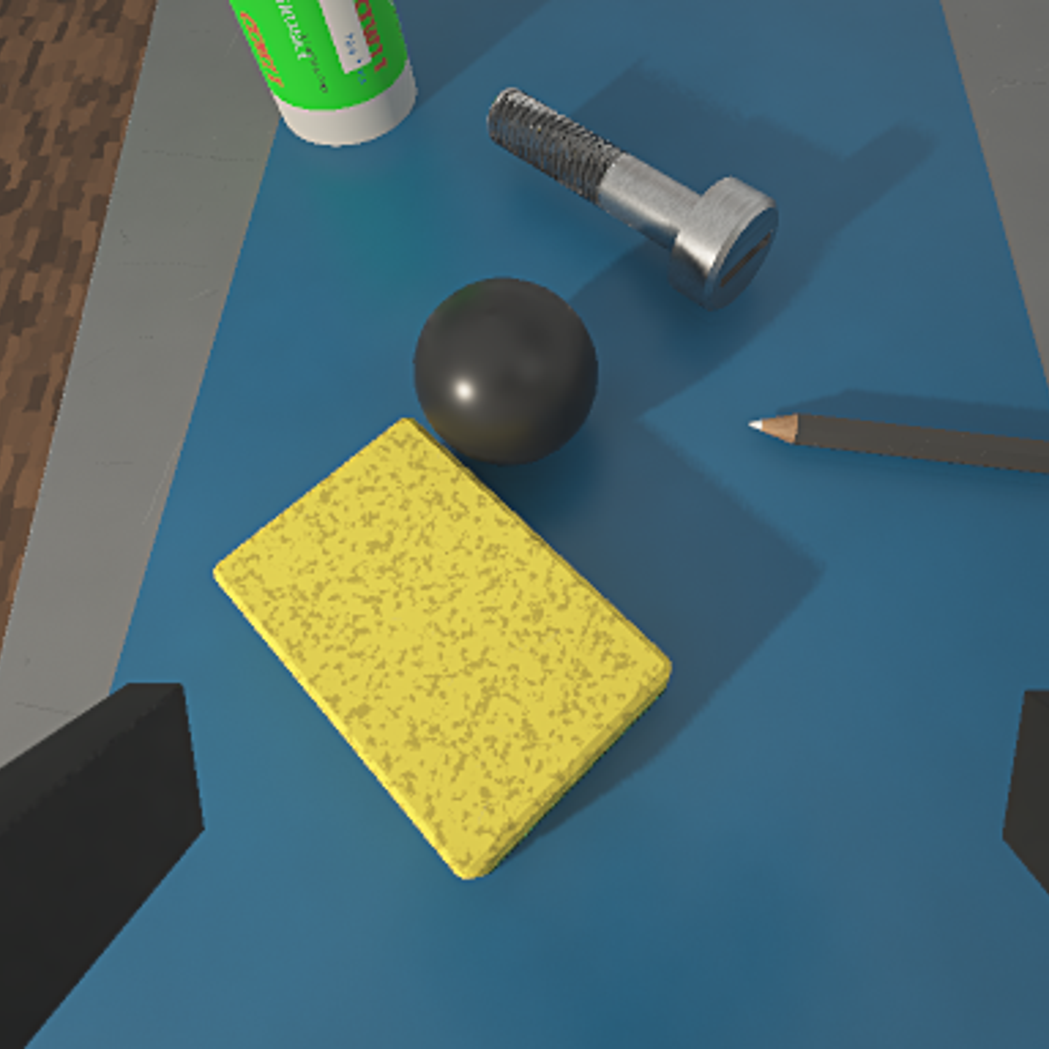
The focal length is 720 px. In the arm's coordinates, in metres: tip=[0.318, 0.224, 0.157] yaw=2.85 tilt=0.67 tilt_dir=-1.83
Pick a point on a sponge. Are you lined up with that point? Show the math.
Sponge: at (446, 643)
Spot straight below the gripper: (610, 807)
Gap right in the picture: about -0.040 m
Gap up in the picture: about 0.036 m
Picture right, in the arm's axes = (cos(yaw), sin(yaw)) = (cos(2.85), sin(2.85)) = (-0.958, 0.287)
Picture up, in the arm's axes = (-sin(yaw), cos(yaw)) = (-0.287, -0.958)
Move = gap right * picture right + gap up * picture up = -0.040 * (-0.958, 0.287) + 0.036 * (-0.287, -0.958) = (0.028, -0.046) m
New position = tip + move = (0.318, 0.224) + (0.028, -0.046) = (0.346, 0.178) m
Length of the move = sqrt(0.028^2 + (-0.046)^2) = 0.054 m
Lined up (within 0.02 m)? 0.054 >= 0.02, so no
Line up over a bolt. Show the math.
Bolt: at (648, 200)
Spot straight below the gripper: (610, 807)
Gap right in the picture: about 0.014 m
Gap up in the picture: about 0.181 m
Picture right, in the arm's axes = (cos(yaw), sin(yaw)) = (cos(2.85), sin(2.85)) = (-0.958, 0.287)
Picture up, in the arm's axes = (-sin(yaw), cos(yaw)) = (-0.287, -0.958)
Move = gap right * picture right + gap up * picture up = 0.014 * (-0.958, 0.287) + 0.181 * (-0.287, -0.958) = (-0.065, -0.169) m
New position = tip + move = (0.318, 0.224) + (-0.065, -0.169) = (0.253, 0.055) m
Length of the move = sqrt((-0.065)^2 + (-0.169)^2) = 0.181 m
Already lined up (within 0.02 m)? 0.181 >= 0.02, so no
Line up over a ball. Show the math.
Ball: at (506, 372)
Spot straight below the gripper: (610, 807)
Gap right in the picture: about -0.025 m
Gap up in the picture: about 0.099 m
Picture right, in the arm's axes = (cos(yaw), sin(yaw)) = (cos(2.85), sin(2.85)) = (-0.958, 0.287)
Picture up, in the arm's axes = (-sin(yaw), cos(yaw)) = (-0.287, -0.958)
Move = gap right * picture right + gap up * picture up = -0.025 * (-0.958, 0.287) + 0.099 * (-0.287, -0.958) = (-0.004, -0.102) m
New position = tip + move = (0.318, 0.224) + (-0.004, -0.102) = (0.314, 0.122) m
Length of the move = sqrt((-0.004)^2 + (-0.102)^2) = 0.102 m
Already lined up (within 0.02 m)? 0.102 >= 0.02, so no
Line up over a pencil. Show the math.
Pencil: at (935, 443)
Spot straight below the gripper: (610, 807)
Gap right in the picture: about 0.094 m
Gap up in the picture: about 0.099 m
Picture right, in the arm's axes = (cos(yaw), sin(yaw)) = (cos(2.85), sin(2.85)) = (-0.958, 0.287)
Picture up, in the arm's axes = (-sin(yaw), cos(yaw)) = (-0.287, -0.958)
Move = gap right * picture right + gap up * picture up = 0.094 * (-0.958, 0.287) + 0.099 * (-0.287, -0.958) = (-0.118, -0.068) m
New position = tip + move = (0.318, 0.224) + (-0.118, -0.068) = (0.200, 0.156) m
Length of the move = sqrt((-0.118)^2 + (-0.068)^2) = 0.136 m
Already lined up (within 0.02 m)? 0.136 >= 0.02, so no
